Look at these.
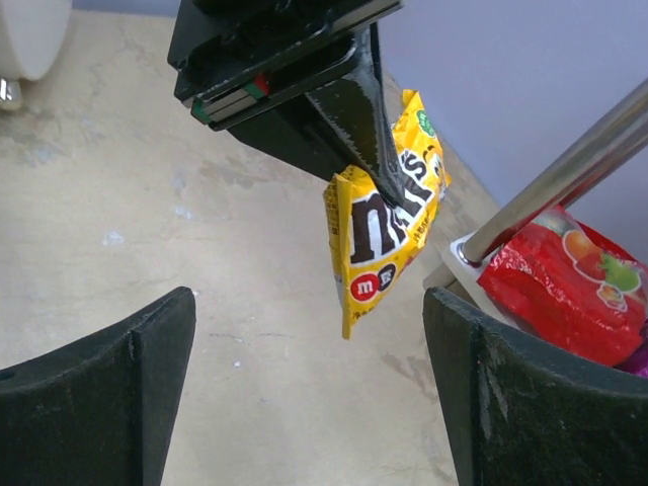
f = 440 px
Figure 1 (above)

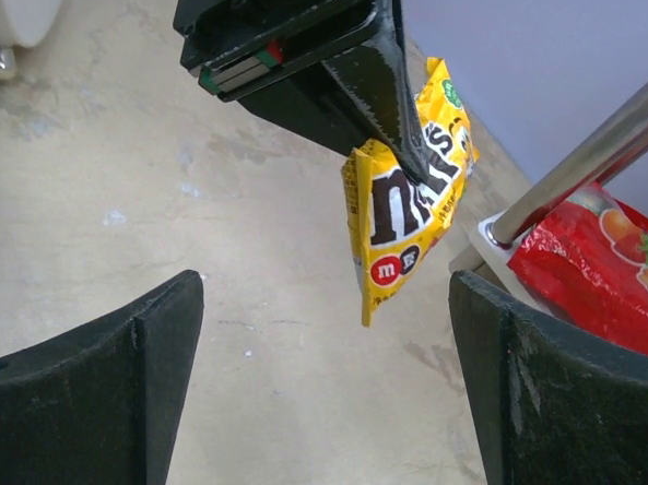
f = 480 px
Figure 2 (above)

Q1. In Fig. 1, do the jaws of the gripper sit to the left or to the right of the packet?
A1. left

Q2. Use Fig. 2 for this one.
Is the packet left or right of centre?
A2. right

